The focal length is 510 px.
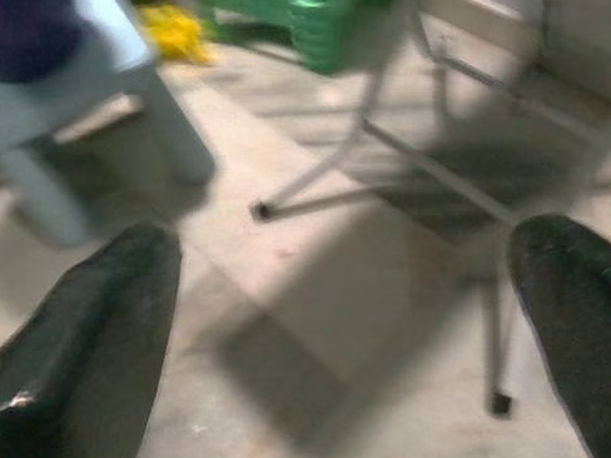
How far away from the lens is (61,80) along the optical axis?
825 millimetres

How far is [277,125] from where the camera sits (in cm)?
104.9

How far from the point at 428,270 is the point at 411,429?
0.250m

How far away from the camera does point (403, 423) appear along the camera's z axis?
0.739 metres

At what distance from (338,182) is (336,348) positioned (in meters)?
0.311

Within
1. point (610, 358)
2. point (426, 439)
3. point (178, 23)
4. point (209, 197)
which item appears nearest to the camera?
point (610, 358)

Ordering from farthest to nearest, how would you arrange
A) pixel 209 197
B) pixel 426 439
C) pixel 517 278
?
pixel 209 197 > pixel 426 439 > pixel 517 278

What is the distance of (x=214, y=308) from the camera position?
0.855 m

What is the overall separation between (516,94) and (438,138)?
177 millimetres

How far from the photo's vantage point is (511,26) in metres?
1.086

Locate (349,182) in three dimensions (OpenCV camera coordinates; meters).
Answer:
(0.082, -0.088, 0.949)

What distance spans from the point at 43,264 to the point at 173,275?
941 mm

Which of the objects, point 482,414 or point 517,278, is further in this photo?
point 482,414

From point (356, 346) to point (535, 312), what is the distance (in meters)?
0.734

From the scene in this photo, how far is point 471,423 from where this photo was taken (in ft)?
2.366

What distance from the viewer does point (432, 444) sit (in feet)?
2.346

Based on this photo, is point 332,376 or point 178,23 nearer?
point 332,376

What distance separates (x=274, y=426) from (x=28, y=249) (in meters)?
0.563

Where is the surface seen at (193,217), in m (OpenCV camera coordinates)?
(-0.209, -0.023, 0.949)

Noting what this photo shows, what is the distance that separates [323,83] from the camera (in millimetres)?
1105

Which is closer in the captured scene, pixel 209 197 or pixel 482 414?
pixel 482 414

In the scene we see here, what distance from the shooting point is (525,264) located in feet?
0.318

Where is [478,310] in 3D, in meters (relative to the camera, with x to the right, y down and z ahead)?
(0.273, 0.129, 0.806)
